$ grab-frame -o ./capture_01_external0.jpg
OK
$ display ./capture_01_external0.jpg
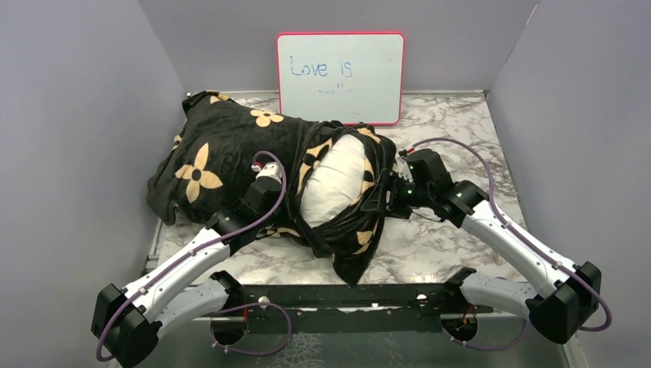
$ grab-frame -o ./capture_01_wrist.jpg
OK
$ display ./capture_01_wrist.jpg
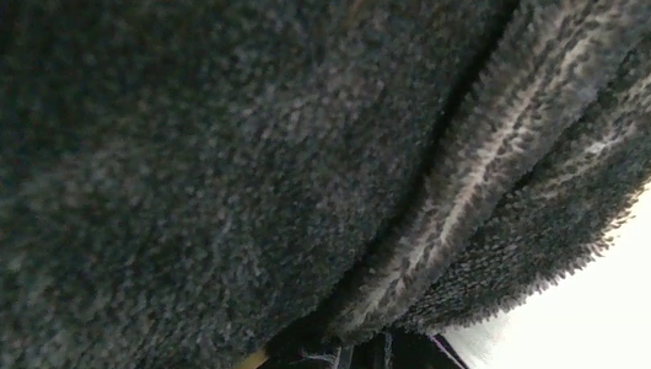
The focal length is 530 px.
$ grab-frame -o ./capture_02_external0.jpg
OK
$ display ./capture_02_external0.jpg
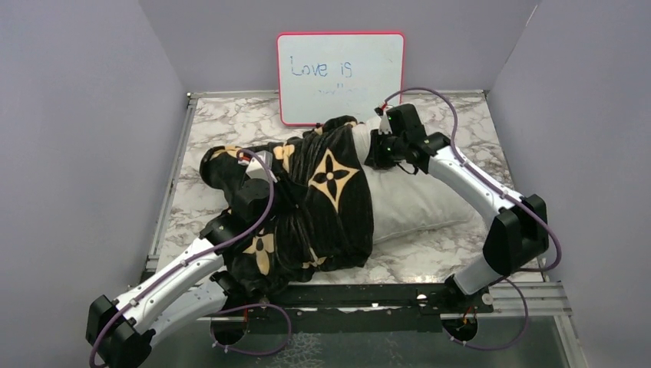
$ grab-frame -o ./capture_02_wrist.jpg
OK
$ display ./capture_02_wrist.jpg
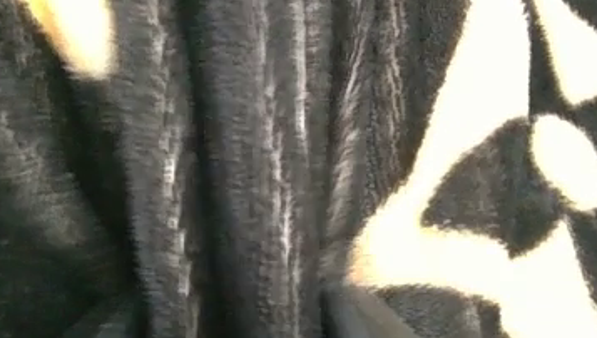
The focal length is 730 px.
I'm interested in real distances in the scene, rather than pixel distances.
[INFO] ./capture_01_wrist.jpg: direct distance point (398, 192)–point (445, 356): 1.2 in
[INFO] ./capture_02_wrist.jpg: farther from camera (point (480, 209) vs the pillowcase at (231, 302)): point (480, 209)
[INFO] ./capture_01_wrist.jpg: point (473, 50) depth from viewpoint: 2.6 in
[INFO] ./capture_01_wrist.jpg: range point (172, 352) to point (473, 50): 2.3 in
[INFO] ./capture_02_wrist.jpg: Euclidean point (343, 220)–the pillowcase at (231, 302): 1.3 in
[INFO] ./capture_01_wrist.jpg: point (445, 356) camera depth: 3.4 in
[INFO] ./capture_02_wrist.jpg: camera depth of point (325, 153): 4.9 in
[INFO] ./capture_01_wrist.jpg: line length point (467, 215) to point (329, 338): 1.3 in
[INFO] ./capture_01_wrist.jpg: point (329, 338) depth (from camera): 3.7 in
